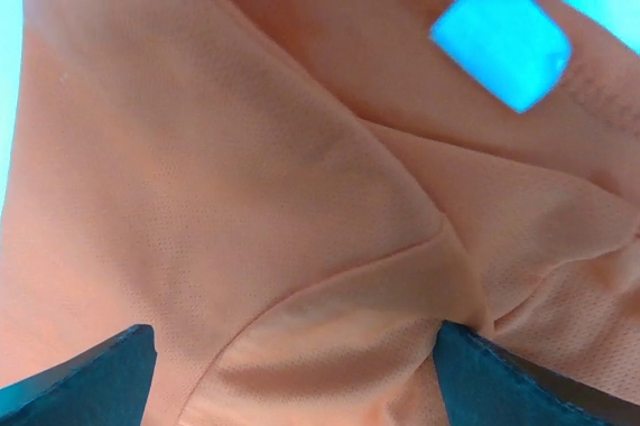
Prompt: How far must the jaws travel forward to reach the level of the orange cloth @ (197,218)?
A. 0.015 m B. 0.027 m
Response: B

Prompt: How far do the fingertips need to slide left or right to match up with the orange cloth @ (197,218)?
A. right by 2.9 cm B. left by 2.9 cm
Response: B

